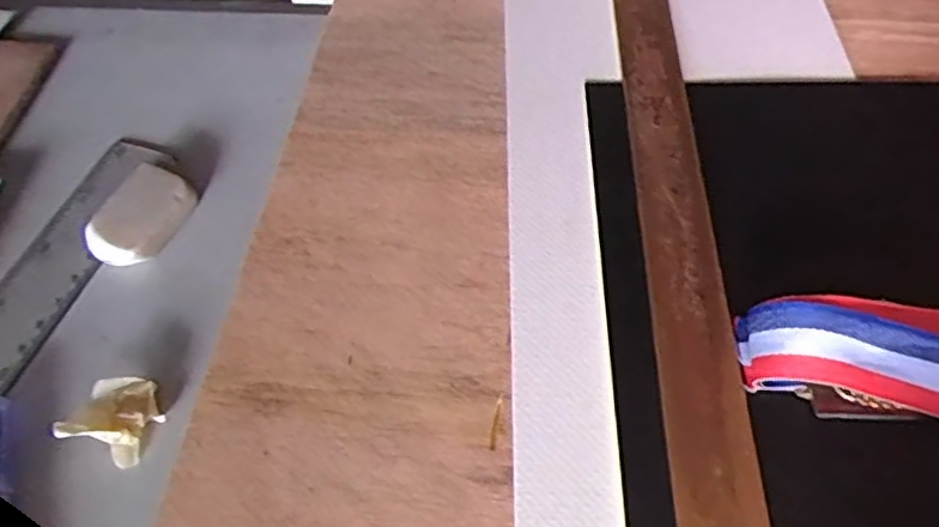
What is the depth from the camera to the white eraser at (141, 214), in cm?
26.2
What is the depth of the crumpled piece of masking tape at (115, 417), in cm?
21.8
